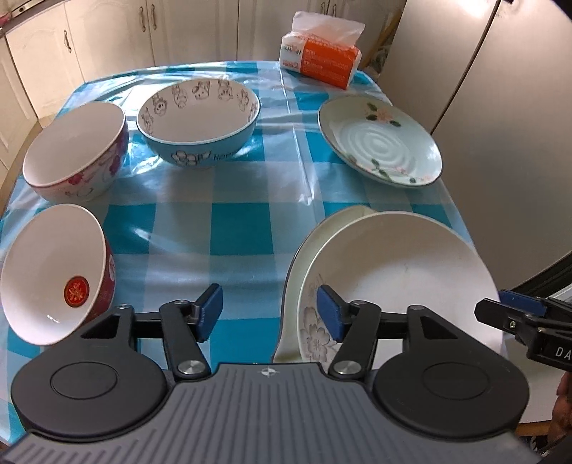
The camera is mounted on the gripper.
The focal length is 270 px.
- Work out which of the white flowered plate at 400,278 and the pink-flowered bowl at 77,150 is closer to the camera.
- the white flowered plate
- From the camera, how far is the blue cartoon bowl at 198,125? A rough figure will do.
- ~286 millimeters
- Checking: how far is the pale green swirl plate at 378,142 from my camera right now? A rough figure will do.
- ~320 millimeters
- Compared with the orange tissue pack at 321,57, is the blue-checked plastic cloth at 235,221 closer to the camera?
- yes
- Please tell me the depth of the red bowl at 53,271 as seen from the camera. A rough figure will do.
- ~173 millimeters
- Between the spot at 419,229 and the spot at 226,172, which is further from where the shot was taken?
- the spot at 226,172
